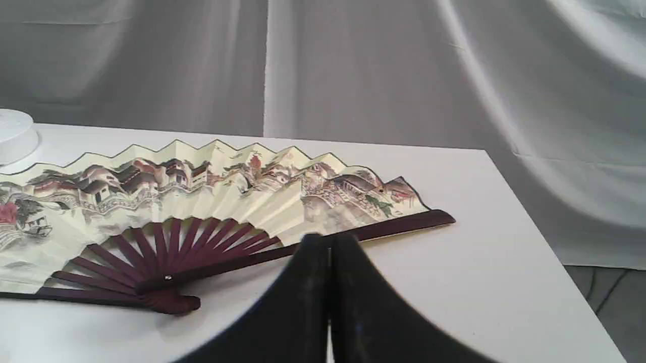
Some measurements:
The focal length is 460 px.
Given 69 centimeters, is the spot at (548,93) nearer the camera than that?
No.
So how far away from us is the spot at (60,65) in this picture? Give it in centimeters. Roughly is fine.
143
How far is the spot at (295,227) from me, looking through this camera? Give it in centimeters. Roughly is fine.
47
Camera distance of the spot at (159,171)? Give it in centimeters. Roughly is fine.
56
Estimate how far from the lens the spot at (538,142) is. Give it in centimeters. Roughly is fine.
146
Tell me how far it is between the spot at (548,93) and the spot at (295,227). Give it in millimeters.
1211
